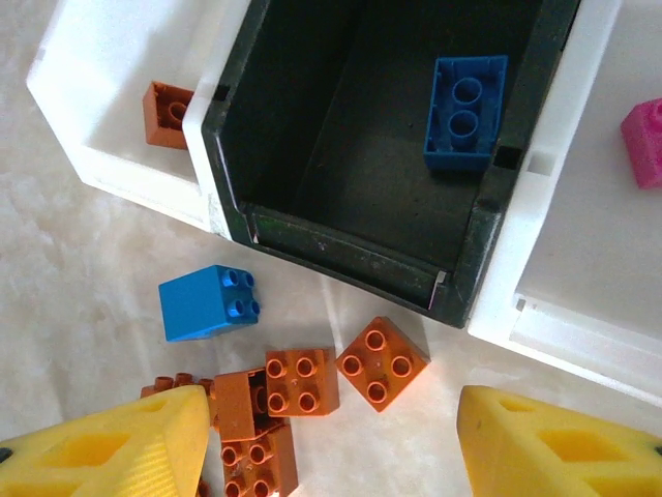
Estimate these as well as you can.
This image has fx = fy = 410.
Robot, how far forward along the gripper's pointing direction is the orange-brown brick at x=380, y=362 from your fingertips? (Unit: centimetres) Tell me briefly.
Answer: Roughly 7.7 centimeters ahead of the tips.
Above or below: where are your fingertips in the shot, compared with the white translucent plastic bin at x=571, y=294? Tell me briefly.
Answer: In the shot, the fingertips are below the white translucent plastic bin at x=571, y=294.
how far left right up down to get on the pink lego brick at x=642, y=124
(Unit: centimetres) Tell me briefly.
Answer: Roughly 12.5 centimeters right and 4.8 centimeters up.
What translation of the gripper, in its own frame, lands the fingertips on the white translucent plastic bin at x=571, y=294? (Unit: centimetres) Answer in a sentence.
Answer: The gripper should go 10.6 centimeters right, 2.2 centimeters down and 8.4 centimeters forward.
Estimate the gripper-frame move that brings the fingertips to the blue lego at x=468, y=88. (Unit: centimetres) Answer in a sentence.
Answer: Using the gripper's own axes, the move from the fingertips to the blue lego at x=468, y=88 is 6.3 centimeters right, 6.0 centimeters up and 13.1 centimeters forward.
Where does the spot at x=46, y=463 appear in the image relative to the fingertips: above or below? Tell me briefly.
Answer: In the image, the spot at x=46, y=463 is below the fingertips.
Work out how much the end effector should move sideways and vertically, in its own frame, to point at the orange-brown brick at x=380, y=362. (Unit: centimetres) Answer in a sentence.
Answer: Aligning the claw with the orange-brown brick at x=380, y=362 in gripper coordinates takes 2.2 centimeters right and 5.3 centimeters down.
